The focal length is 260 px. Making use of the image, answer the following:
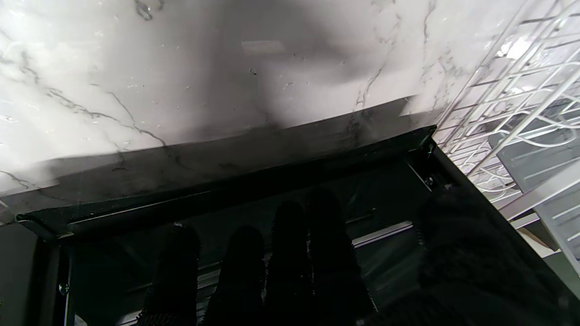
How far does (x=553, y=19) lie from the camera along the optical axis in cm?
20.0

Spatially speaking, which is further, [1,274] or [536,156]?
[536,156]

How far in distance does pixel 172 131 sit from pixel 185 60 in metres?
0.044

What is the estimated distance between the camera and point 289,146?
199 millimetres

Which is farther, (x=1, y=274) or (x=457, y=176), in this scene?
(x=457, y=176)

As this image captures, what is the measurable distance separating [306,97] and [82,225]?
14.6 cm

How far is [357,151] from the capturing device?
0.596 ft

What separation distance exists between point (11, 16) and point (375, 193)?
209 mm

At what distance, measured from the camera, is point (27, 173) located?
13.3 centimetres

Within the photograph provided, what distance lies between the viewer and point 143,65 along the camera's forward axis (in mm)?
115

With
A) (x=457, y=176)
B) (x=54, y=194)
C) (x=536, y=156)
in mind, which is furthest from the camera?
(x=536, y=156)

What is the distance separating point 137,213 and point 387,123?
198mm

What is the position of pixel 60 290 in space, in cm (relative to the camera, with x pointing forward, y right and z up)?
(12.3, -11.5, -6.4)

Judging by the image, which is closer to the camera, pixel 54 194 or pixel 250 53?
pixel 250 53

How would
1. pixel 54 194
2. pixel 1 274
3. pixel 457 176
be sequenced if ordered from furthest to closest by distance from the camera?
pixel 457 176 > pixel 54 194 > pixel 1 274

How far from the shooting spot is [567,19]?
0.206 meters

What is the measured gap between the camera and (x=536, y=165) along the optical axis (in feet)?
0.920

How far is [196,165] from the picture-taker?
0.581 ft

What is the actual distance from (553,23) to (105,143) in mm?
325

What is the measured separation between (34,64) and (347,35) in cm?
14.4

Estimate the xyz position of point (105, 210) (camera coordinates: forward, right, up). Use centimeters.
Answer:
(13.4, -9.9, -2.5)

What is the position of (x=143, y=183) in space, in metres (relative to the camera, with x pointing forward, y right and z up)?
(0.172, -0.099, -0.014)

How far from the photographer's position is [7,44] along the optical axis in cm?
9.1
